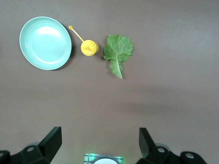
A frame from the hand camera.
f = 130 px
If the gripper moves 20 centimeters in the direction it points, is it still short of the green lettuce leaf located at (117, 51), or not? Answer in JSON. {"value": true}
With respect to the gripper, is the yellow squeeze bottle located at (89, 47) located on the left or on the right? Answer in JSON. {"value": "left"}
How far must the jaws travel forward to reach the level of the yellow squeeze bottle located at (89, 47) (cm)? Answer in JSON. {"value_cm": 24.4}
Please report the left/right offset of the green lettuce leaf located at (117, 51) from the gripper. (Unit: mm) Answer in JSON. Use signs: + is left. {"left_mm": -44}
